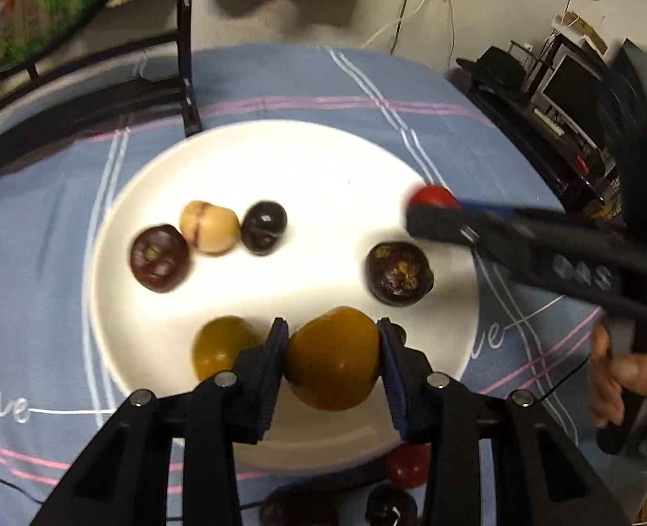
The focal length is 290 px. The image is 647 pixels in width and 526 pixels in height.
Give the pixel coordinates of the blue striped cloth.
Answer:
[23, 281]

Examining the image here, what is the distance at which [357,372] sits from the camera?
94 millimetres

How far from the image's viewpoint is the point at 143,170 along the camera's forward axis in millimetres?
178

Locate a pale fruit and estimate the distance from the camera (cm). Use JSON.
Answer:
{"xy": [210, 227], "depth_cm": 16.0}

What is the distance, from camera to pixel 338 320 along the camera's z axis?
10.6 cm

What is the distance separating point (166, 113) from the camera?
0.27 meters

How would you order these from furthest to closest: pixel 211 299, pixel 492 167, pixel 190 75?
pixel 492 167 > pixel 190 75 > pixel 211 299

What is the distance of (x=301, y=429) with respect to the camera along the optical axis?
0.14 metres

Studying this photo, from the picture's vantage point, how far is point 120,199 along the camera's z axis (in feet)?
0.53

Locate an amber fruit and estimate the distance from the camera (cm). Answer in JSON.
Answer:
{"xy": [333, 357], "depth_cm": 9.5}

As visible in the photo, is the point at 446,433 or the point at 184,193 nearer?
the point at 446,433

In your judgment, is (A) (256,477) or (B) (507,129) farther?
(B) (507,129)

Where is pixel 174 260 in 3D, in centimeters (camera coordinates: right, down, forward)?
(-9.0, -0.1, 16.0)

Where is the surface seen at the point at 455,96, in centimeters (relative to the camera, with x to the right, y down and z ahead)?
(21.8, -27.3, 38.6)

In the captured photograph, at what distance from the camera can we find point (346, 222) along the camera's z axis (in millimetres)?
225

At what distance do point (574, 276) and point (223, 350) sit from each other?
0.14m

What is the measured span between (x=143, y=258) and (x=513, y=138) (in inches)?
41.74

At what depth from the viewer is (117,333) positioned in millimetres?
129

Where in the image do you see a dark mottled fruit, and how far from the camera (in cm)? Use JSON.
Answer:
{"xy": [399, 273], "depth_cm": 17.8}

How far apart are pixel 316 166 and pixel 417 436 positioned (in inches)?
8.68

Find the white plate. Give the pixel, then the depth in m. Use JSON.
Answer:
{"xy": [331, 163], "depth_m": 0.242}

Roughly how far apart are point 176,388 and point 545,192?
0.46 metres
